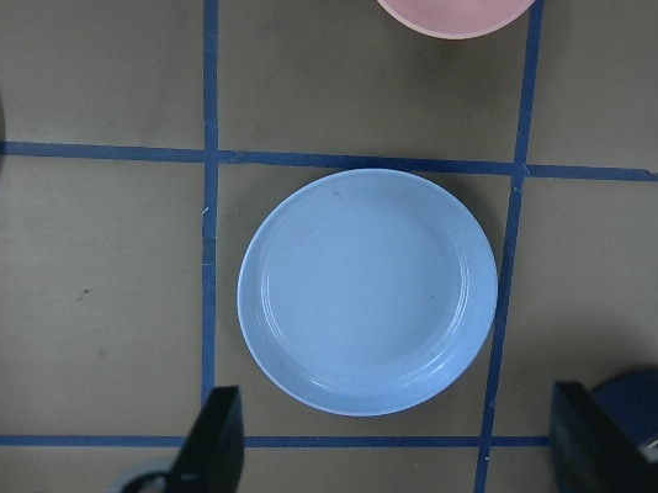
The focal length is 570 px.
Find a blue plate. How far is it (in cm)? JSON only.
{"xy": [366, 301], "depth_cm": 46.3}
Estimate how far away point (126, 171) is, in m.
0.430
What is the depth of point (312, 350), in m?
0.466
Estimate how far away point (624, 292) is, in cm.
48.2
